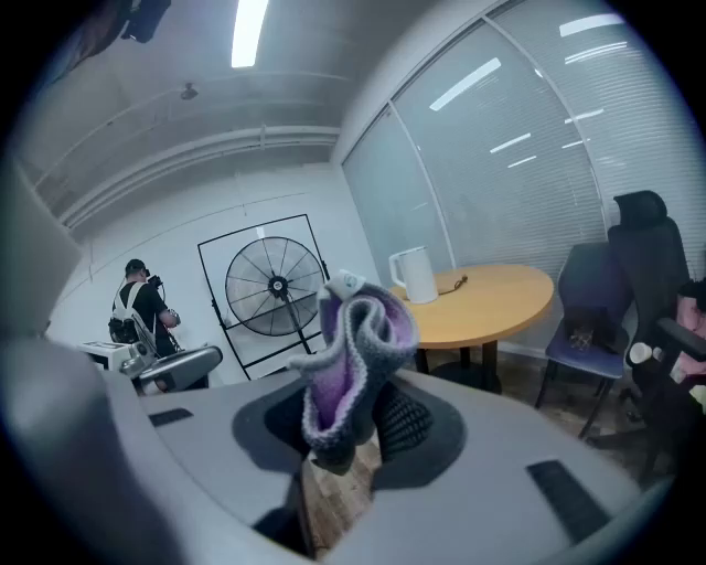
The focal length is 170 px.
Input: What's the range from the camera to the spot at (276, 238) (meters)? Roughly is fine. Digits only.
Output: 1.2
Input: What's the range from the camera to the spot at (303, 195) (meters)? Roughly is fine. Digits only.
Output: 2.1
Input: What's the range from the camera to the spot at (282, 225) (meters)? Roughly is fine. Digits only.
Output: 1.7
Input: What's the range from the camera to the spot at (371, 136) (meters)? Roughly is fine. Digits only.
Output: 1.4
Input: What's the range from the camera to the spot at (439, 212) (meters)? Roughly is fine. Digits only.
Output: 1.2
Input: What's the range from the camera to the spot at (258, 316) (meters)? Roughly is fine. Digits only.
Output: 1.2
Input: In this picture, how far from the camera is the spot at (438, 193) (meters)? Roughly is fine. Digits only.
Output: 1.2
Input: How much distance lies between the spot at (439, 212) and the spot at (303, 195), point to point (meters)? Roughly is fine. Digits only.
Output: 1.7
